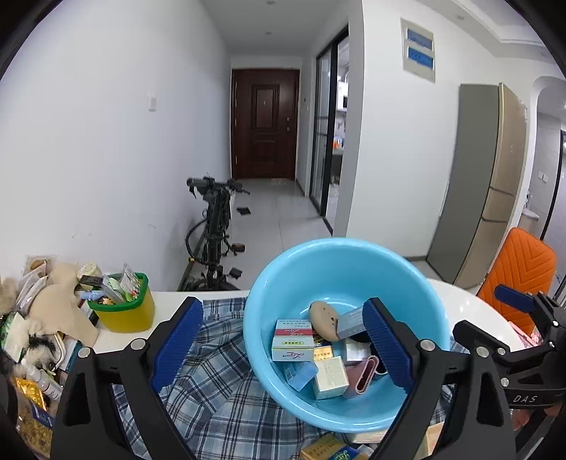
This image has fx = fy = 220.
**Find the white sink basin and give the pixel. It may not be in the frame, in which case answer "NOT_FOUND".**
NOT_FOUND

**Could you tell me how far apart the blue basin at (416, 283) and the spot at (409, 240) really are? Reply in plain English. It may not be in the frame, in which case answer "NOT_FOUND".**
The direct distance between the blue basin at (416, 283) and the spot at (409, 240) works out to 170.6 centimeters.

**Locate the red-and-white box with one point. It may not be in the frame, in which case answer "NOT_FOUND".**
(292, 339)

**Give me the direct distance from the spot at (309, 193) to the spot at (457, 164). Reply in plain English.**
The real-world distance between the spot at (309, 193) and the spot at (457, 164) is approximately 229.1 centimeters.

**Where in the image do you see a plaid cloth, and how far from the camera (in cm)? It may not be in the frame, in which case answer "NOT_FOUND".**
(212, 382), 28.8 centimeters

